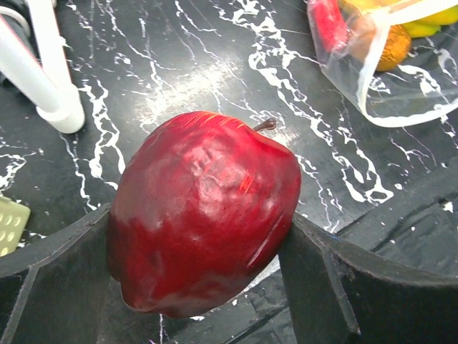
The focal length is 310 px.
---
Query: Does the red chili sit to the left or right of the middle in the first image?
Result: right
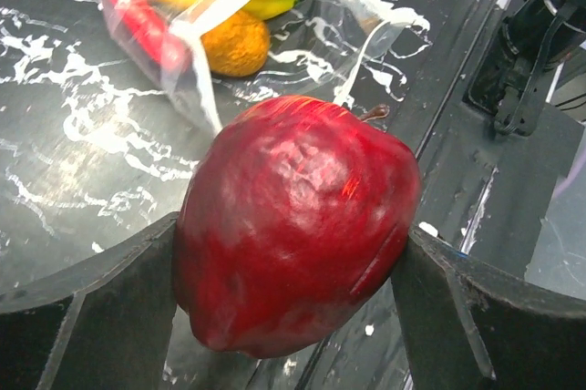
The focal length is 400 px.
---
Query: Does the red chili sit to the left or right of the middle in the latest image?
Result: left
